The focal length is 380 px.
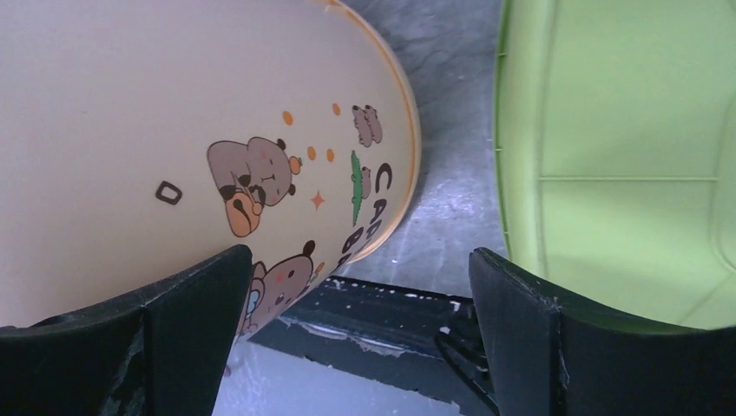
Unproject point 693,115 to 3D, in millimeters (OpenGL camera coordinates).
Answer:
(120, 34, -140)

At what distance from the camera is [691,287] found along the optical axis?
0.519 ft

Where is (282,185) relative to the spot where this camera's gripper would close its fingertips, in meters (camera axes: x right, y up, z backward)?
(-0.032, 0.027, -0.004)

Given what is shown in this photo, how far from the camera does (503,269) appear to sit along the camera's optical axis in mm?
111

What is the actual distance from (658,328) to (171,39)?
0.16 metres

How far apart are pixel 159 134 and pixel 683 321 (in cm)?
22.3

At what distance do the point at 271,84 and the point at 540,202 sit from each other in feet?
0.43

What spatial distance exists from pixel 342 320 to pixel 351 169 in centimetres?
25.0

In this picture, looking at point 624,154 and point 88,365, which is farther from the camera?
point 624,154

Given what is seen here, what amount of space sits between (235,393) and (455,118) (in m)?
0.53

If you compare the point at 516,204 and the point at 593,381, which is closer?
the point at 593,381

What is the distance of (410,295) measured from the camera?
338 millimetres

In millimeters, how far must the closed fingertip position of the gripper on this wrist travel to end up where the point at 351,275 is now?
223

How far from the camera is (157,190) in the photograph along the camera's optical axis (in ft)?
0.39

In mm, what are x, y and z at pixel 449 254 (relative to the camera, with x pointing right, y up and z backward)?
(60, -39, -307)

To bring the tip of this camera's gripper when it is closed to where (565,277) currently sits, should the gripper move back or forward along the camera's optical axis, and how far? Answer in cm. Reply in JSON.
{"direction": "forward", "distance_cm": 3.4}

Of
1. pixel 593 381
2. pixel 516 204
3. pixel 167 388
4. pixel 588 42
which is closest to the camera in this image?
pixel 593 381

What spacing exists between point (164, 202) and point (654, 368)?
0.13 meters

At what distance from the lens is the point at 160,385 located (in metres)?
0.09

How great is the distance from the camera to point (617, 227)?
165 mm

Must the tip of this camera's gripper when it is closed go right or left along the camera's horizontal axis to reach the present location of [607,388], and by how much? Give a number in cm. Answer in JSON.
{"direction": "right", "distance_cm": 4.4}

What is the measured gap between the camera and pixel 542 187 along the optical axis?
0.18 m

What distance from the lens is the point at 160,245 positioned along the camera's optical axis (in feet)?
0.39

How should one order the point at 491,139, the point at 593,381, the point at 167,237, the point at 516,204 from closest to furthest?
the point at 593,381 < the point at 167,237 < the point at 516,204 < the point at 491,139

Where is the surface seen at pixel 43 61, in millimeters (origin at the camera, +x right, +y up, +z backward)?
(-94, 41, -106)

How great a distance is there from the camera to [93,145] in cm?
10.9

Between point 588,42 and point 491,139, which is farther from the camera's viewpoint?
point 491,139
